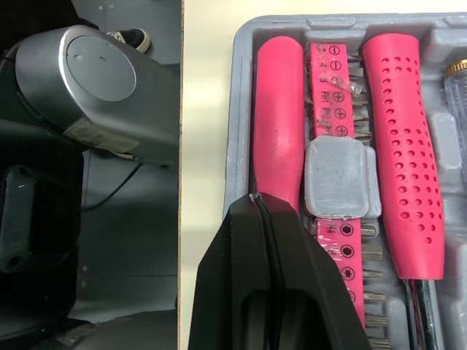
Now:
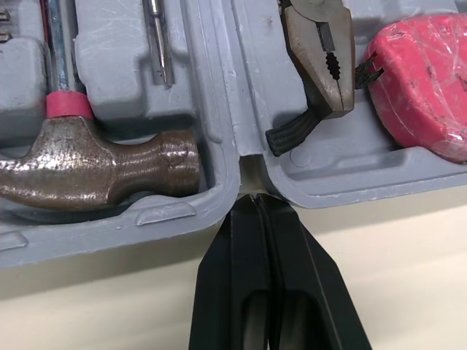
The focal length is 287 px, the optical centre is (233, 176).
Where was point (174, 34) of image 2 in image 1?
out of view
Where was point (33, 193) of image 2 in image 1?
out of view
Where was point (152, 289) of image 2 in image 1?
out of view
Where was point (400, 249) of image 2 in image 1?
out of view
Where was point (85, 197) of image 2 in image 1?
out of view
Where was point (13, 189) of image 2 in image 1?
out of view
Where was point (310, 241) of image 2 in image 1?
on the gripper
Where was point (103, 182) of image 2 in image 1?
out of view
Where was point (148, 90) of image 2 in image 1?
out of view
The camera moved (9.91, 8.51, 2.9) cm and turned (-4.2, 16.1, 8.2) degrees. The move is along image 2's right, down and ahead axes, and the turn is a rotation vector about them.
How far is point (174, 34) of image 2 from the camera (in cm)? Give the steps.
Same point in image 1: out of view, so can't triangulate
Estimated depth ≈ 9.0 cm
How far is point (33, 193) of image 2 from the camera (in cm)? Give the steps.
Same point in image 1: out of view, so can't triangulate
Estimated depth ≈ 7.3 cm
